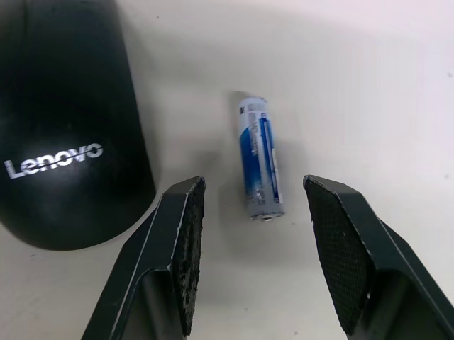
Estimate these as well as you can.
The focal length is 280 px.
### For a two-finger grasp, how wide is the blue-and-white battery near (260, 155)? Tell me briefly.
About 0.014 m.

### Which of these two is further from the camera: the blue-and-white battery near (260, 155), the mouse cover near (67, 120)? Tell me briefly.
The blue-and-white battery, by depth.

